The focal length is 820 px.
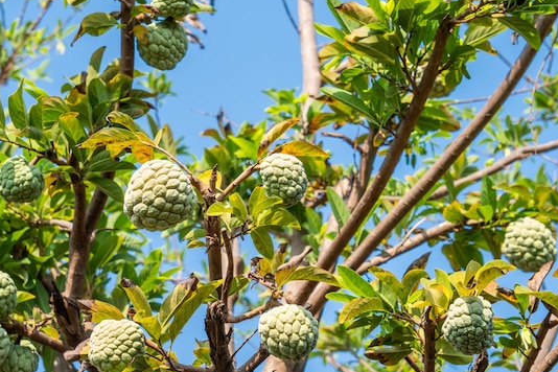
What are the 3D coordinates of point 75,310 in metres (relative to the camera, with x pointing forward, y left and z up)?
(2.26, 0.56, -0.35)

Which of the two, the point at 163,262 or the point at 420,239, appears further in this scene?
the point at 163,262

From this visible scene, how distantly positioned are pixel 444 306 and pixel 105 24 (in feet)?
4.07

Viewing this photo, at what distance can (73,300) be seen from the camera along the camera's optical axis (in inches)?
87.2

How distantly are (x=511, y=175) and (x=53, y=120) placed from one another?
7.37 ft

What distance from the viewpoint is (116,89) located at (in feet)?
7.64

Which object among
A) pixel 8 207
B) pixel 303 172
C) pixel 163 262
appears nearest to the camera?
pixel 303 172

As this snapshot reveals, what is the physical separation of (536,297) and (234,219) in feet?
2.47

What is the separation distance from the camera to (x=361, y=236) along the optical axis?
3.11m

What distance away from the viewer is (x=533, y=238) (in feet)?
9.40

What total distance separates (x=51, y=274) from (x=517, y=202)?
1672 millimetres

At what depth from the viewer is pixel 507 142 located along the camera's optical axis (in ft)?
12.7

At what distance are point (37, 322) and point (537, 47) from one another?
1.61 metres

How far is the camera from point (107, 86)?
2332 mm

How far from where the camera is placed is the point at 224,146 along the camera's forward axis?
325 centimetres

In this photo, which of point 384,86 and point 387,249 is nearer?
point 384,86

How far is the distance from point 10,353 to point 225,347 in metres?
0.86

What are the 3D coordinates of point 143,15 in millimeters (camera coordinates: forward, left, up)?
(2327, 385, 486)

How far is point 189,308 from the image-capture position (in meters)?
1.77

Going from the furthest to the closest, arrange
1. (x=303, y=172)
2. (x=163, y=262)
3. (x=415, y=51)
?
(x=163, y=262) > (x=415, y=51) > (x=303, y=172)

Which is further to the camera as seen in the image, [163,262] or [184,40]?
[163,262]

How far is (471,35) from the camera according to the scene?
2.36 metres

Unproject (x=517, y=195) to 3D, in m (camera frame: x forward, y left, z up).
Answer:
(3.04, -0.88, -0.04)
